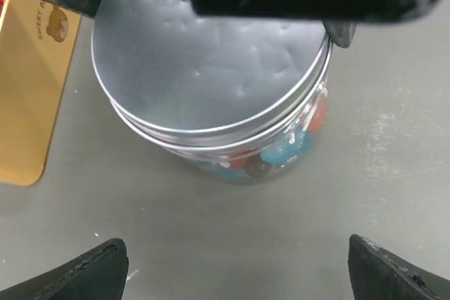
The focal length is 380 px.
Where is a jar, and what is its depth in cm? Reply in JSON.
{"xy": [226, 92], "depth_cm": 11.7}
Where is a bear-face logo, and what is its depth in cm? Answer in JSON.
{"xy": [58, 21], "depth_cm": 21.5}
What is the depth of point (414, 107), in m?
0.180
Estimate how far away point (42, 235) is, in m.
0.217
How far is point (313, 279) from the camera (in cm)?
17.9
